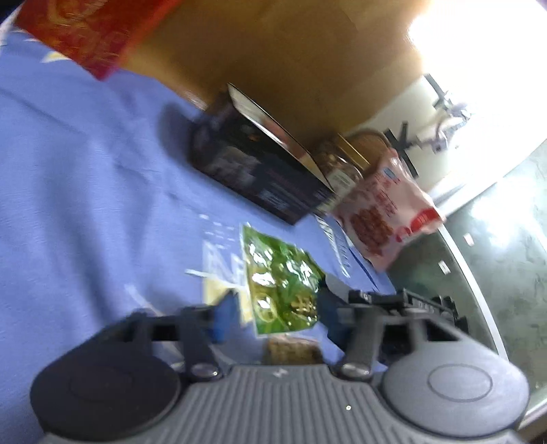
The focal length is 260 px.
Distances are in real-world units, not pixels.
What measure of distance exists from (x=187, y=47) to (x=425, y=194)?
0.601 metres

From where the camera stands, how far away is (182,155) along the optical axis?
264 millimetres

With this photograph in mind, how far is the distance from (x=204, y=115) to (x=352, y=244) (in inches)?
16.30

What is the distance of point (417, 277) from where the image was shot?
0.697 meters

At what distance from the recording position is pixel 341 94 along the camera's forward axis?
1.389 ft

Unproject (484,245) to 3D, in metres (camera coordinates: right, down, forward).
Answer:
(0.602, 0.032, 0.572)

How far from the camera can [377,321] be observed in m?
0.088

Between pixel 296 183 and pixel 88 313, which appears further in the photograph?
pixel 296 183

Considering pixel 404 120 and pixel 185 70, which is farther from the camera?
pixel 404 120

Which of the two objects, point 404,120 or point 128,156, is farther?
point 404,120

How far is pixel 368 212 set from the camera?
1.888 ft

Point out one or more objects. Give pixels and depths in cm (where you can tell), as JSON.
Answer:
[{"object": "jar", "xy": [342, 167], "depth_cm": 46.3}, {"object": "pink snack bag", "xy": [386, 219], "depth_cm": 56.1}, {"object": "black box", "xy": [260, 178], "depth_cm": 31.4}, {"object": "blue cloth", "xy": [85, 171], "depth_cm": 14.1}, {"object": "brown snack", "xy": [291, 352]}]

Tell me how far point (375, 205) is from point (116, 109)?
54.1cm

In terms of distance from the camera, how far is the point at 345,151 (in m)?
0.457

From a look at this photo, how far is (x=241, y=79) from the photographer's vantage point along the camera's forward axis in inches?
14.79

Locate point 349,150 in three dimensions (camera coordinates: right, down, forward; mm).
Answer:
(131, -159, 452)

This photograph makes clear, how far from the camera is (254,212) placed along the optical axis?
0.324 m

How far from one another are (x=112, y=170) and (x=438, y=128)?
59.4 centimetres
